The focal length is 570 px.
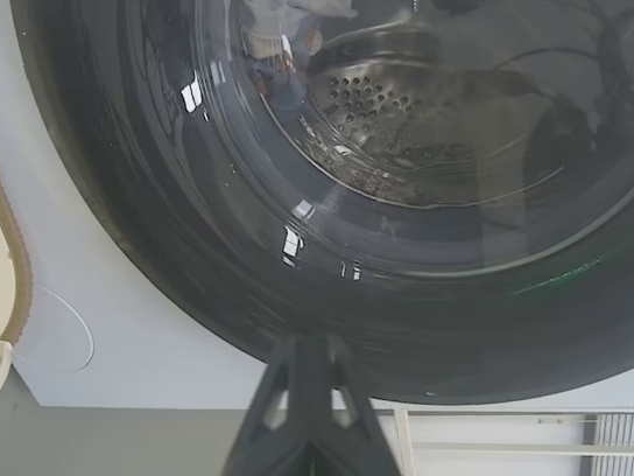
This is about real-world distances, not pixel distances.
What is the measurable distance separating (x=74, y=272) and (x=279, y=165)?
198mm

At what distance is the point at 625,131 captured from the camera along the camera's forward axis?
320 millimetres

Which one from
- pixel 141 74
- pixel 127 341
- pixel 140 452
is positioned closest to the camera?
pixel 141 74

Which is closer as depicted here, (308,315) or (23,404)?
(308,315)

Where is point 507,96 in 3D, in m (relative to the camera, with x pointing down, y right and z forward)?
(-0.084, 0.114, 0.339)

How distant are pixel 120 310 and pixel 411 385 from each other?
0.801 ft

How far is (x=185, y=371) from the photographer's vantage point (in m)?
0.50

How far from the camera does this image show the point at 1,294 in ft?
1.38

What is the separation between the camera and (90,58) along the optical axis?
325 mm

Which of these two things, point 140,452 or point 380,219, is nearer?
point 380,219

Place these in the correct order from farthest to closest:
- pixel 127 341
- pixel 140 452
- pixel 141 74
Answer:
pixel 140 452 → pixel 127 341 → pixel 141 74

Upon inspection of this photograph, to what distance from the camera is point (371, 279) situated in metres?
0.39

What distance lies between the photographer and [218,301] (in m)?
0.39

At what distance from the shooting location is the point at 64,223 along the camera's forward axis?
0.44 meters

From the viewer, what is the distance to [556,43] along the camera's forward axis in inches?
12.42

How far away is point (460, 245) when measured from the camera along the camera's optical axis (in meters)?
0.38

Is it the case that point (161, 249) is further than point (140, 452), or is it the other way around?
point (140, 452)

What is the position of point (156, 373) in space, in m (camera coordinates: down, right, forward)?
(0.121, -0.141, 0.506)

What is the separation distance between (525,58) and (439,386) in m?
0.22

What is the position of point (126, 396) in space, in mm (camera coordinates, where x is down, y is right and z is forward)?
(148, -176, 529)

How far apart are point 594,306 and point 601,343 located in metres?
0.03

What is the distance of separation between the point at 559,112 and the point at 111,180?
0.893 feet

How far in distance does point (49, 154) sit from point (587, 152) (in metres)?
0.35
